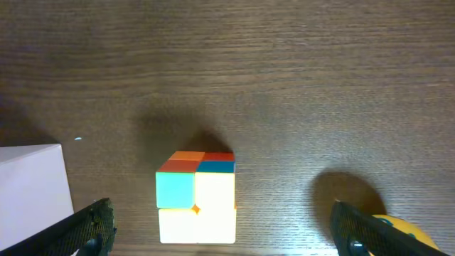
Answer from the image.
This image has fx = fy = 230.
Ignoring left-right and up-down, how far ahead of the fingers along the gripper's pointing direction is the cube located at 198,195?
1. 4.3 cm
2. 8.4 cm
1. 4.3 cm

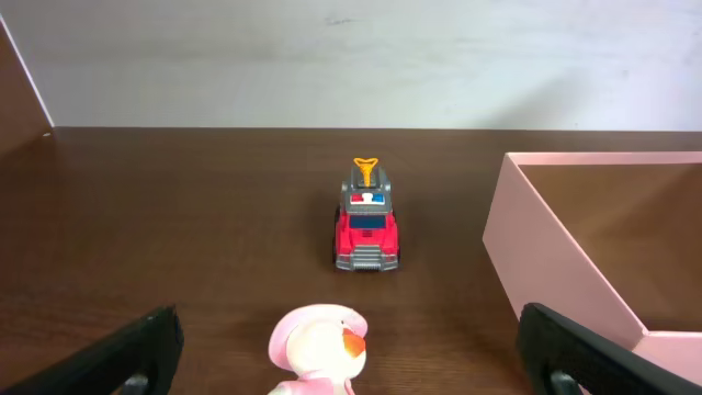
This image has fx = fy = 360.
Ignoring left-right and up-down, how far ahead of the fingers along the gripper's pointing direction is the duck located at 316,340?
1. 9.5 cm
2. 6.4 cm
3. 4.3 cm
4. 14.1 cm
1. 9.5 cm

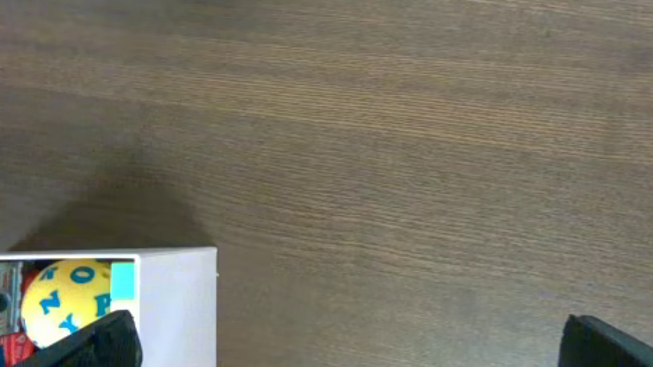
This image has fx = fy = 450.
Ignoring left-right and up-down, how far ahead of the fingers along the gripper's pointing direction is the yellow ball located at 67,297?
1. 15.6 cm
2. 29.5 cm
1. 15.6 cm

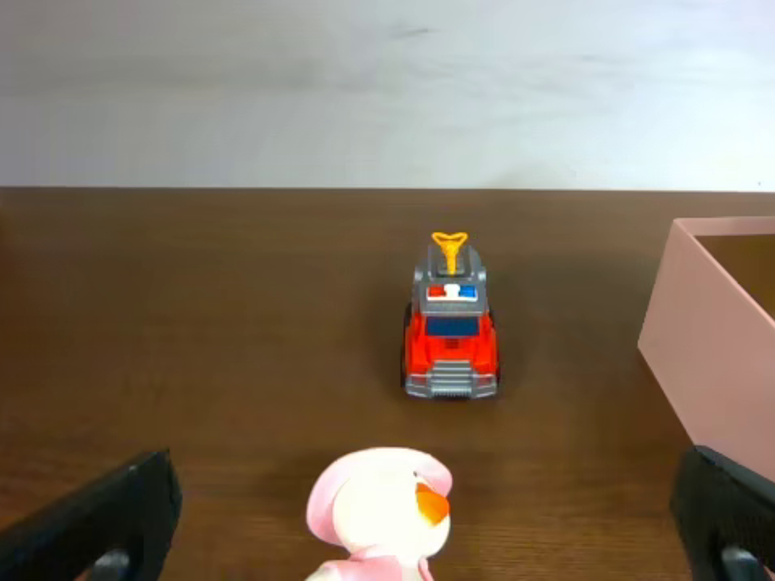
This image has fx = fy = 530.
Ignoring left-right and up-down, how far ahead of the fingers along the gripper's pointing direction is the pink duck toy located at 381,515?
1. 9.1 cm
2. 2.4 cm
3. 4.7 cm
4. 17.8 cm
1. 9.1 cm

